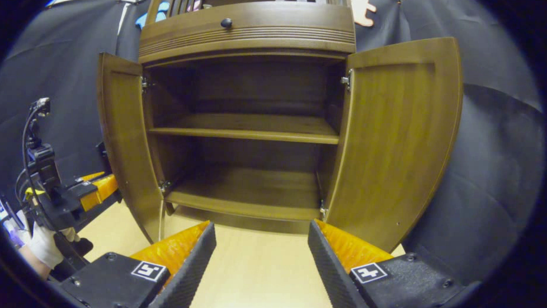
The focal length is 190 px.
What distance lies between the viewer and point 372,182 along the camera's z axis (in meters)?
0.288

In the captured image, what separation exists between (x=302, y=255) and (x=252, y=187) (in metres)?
0.339

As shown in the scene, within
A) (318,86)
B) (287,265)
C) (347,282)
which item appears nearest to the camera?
(347,282)

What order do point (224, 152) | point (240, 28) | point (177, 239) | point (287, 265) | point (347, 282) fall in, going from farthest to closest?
point (224, 152), point (287, 265), point (240, 28), point (177, 239), point (347, 282)

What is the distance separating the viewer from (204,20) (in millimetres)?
324

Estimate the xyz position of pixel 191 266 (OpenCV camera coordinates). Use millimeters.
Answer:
(-46, 75, 83)

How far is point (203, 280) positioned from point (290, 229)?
354 millimetres

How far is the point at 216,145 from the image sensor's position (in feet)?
2.809

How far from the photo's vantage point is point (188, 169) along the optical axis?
753 millimetres

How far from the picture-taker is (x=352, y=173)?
1.217 feet

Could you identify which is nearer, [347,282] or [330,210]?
[347,282]

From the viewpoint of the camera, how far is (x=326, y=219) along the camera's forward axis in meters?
0.509

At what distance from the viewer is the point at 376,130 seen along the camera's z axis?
277 millimetres

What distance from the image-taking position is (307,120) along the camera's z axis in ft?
2.122

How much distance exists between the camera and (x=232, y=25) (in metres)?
0.328

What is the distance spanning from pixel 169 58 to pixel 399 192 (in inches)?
22.49

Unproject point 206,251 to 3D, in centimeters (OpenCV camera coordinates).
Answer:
(-4.8, 8.2, 11.4)

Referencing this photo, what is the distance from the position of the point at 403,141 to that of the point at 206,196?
0.611m

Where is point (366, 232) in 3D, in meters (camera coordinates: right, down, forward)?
(0.168, 0.157, 0.279)

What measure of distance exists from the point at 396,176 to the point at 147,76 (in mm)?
635

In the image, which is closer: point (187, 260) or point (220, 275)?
point (187, 260)

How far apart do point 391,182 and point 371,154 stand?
0.257 ft
